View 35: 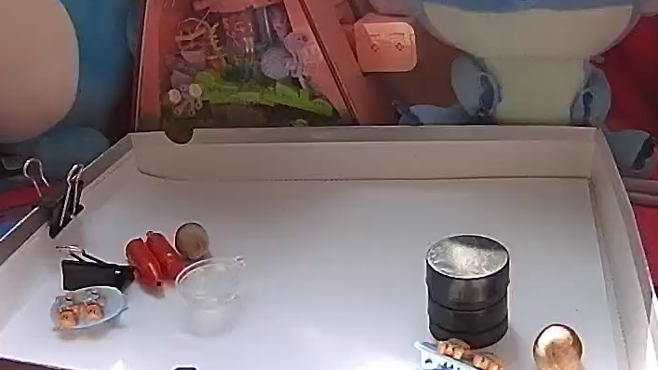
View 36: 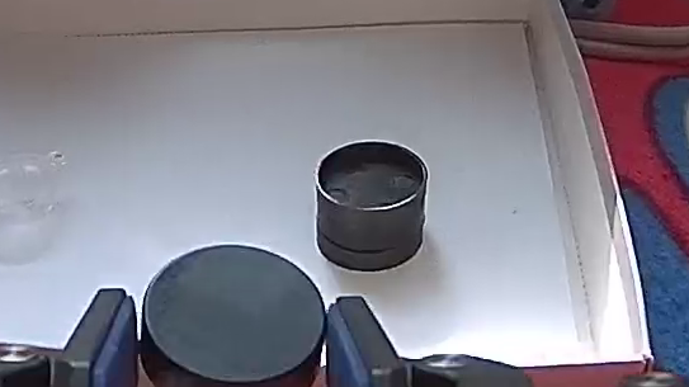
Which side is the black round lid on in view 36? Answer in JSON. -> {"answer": "left"}
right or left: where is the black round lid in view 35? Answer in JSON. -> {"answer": "right"}
